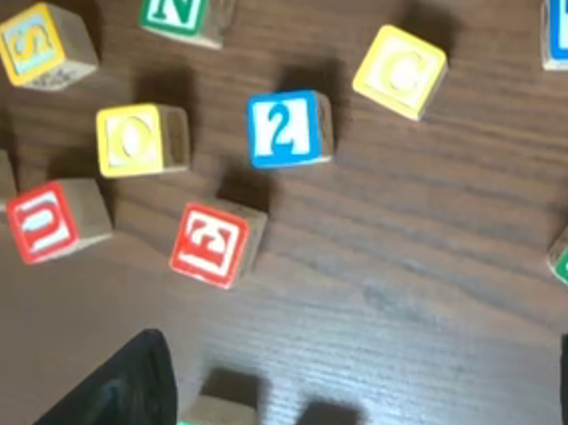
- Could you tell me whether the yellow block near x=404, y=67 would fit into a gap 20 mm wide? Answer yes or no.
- No.
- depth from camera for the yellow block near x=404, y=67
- 264 mm.
